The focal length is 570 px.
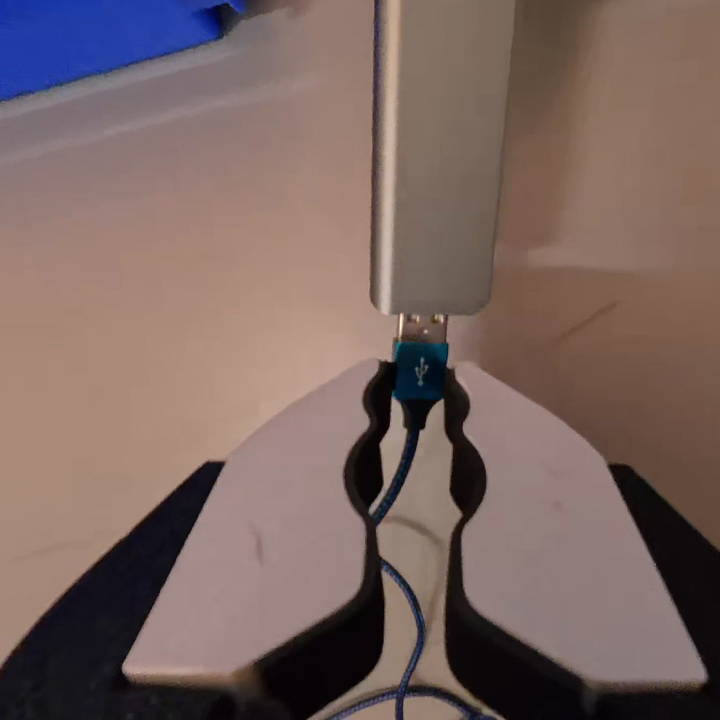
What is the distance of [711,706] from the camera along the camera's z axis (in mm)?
53

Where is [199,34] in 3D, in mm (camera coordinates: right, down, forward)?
(-53, -110, 216)

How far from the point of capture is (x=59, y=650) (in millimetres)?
66

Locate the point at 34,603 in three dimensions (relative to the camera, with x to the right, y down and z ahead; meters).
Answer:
(-0.153, 0.120, 0.279)

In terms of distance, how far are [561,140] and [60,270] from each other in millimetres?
205

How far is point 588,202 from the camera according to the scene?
7.94 inches

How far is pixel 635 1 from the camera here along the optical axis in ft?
0.630

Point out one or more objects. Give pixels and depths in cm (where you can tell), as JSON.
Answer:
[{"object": "long grey hub", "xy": [434, 67], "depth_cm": 12.1}, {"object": "blue braided cable", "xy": [421, 628]}, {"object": "blue USB plug", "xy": [421, 369], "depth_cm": 13.8}]

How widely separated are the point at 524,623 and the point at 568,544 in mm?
15

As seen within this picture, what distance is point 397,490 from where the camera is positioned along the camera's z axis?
0.162 meters

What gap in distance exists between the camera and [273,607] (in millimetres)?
69

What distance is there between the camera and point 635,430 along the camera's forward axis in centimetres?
20.5

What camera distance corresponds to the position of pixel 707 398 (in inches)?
7.78
